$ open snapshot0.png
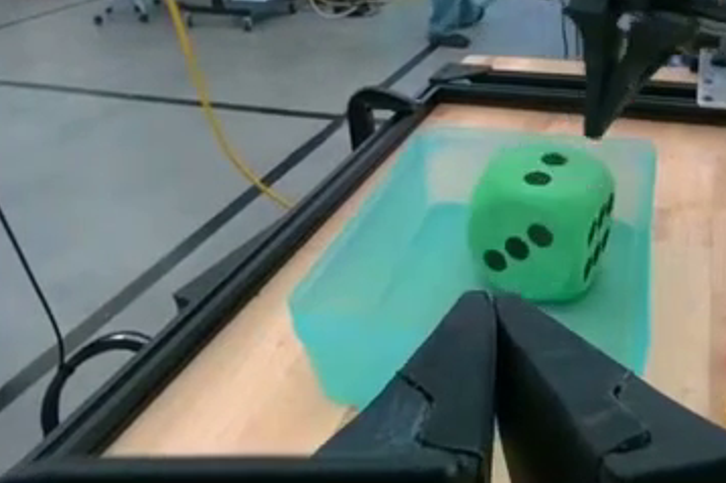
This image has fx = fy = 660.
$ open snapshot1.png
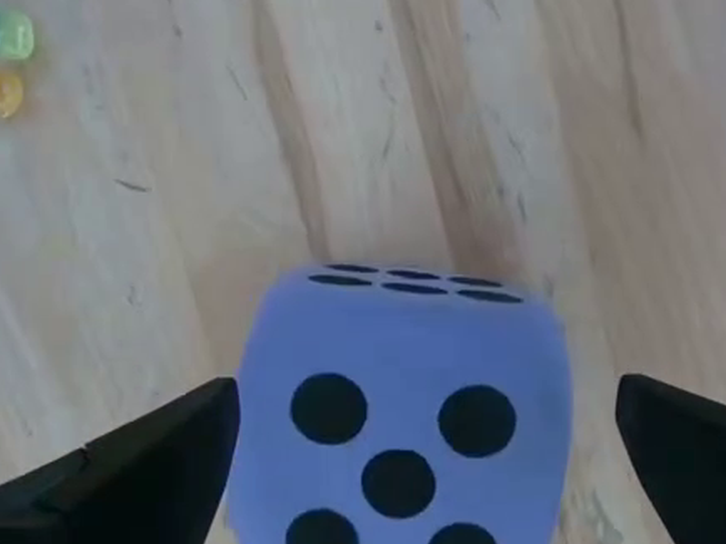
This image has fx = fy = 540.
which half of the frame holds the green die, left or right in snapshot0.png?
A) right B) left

A

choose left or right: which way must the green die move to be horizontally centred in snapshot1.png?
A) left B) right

B

